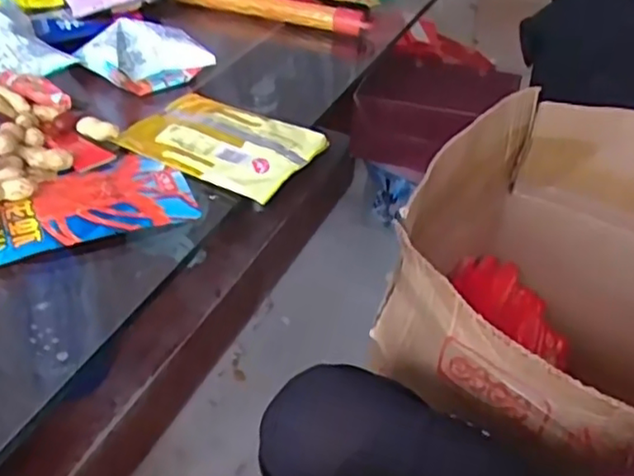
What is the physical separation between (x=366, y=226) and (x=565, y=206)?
0.380 metres

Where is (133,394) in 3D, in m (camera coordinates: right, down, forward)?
(-0.218, 0.185, 0.757)

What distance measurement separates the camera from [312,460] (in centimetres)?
41.4

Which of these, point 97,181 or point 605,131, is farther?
point 605,131

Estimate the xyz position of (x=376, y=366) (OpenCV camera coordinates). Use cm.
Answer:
(6.3, 13.6, 67.5)

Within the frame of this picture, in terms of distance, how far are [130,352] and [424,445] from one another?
50.9cm

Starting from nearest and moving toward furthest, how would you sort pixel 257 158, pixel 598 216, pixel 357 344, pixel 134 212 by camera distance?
pixel 134 212
pixel 257 158
pixel 598 216
pixel 357 344

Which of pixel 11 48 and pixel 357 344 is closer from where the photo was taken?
pixel 11 48

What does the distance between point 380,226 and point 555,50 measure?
43.3cm

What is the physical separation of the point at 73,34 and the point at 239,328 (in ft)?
1.552

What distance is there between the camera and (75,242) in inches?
16.90

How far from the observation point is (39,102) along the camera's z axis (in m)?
0.526

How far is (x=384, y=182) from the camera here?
1.021 metres

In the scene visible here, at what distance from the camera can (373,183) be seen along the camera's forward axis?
106.2 centimetres

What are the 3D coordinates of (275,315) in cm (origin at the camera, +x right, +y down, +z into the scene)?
(-6.4, 11.8, 97.9)

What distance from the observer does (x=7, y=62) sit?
0.544 m

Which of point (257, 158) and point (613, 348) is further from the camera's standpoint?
point (613, 348)

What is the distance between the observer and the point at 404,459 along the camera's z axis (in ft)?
1.284

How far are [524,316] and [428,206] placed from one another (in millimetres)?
250

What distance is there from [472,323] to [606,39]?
1.354ft

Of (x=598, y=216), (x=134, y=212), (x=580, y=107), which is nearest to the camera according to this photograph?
(x=134, y=212)

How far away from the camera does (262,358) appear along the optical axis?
971 millimetres

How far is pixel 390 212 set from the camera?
106.4cm
